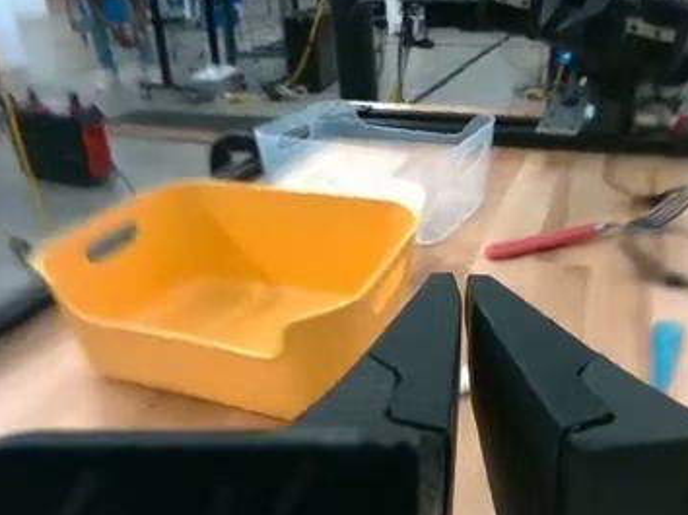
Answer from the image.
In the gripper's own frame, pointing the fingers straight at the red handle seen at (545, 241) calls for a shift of 0.10 m right and 0.16 m down.
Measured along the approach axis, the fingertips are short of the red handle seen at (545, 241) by 0.37 m.
